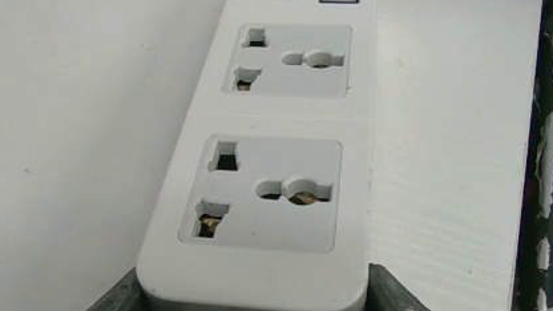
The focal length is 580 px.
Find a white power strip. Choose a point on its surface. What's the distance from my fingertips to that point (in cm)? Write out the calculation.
Where the fingertips would meet: pixel (261, 277), depth ≈ 14.9 cm
White power strip: pixel (254, 255), depth ≈ 11.9 cm
Forward = object depth - fingertip depth = 11.9 - 14.9 = -3.0 cm
Right of the fingertips ≈ -0.1 cm
Down from the fingertips ≈ -0.8 cm
Distance = √(forward² + right² + down²) = √((-3.0)² + (-0.1)² + (-0.8)²) = 3.1 cm
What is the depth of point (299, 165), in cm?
13.5
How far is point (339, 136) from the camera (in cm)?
14.1
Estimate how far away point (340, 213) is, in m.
0.125
